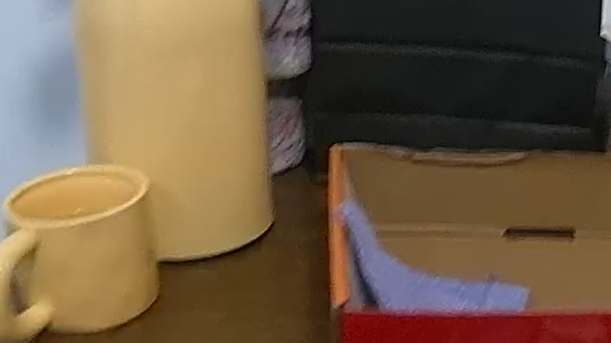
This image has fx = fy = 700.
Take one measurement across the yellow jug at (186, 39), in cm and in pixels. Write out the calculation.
Physical size ≈ 13.0 cm
Endpoints: (74, 31), (260, 45)
Size in the image = √((260 - 74)² + (45 - 31)²) = 187 px
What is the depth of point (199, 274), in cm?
49.2
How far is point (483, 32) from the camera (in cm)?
57.3
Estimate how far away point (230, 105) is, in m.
0.480
